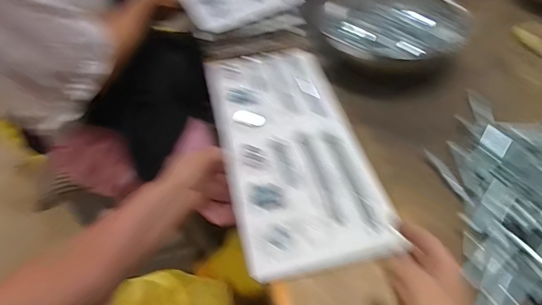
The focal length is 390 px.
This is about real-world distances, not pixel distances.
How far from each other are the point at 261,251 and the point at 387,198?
0.180m

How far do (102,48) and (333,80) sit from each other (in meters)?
0.386

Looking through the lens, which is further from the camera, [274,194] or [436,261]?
[274,194]

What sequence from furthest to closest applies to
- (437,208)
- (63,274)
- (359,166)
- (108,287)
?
(359,166) → (437,208) → (108,287) → (63,274)

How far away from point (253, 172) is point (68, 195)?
1.920 ft

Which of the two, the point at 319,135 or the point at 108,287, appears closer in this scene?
the point at 108,287

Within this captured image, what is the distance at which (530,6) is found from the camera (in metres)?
0.842

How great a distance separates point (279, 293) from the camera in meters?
0.427

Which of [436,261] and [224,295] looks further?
[224,295]

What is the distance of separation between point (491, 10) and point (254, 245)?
727 mm

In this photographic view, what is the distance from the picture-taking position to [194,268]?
116.5 centimetres

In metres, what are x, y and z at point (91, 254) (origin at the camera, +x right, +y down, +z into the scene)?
(-0.178, 0.101, 0.383)

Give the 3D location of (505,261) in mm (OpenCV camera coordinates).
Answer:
(266, 123, 439)

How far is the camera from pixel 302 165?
55.2 cm

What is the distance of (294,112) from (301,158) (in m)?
0.114

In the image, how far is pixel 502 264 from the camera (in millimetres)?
436

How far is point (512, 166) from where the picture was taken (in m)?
0.502

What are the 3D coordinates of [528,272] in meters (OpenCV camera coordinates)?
(0.285, 0.132, 0.426)

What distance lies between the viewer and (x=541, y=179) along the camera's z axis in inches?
18.53

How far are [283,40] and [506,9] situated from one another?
19.14 inches

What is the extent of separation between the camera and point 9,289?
32.1 centimetres

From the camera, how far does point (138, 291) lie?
85.5cm

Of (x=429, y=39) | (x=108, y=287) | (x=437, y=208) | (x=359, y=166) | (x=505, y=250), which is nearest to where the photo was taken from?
(x=108, y=287)
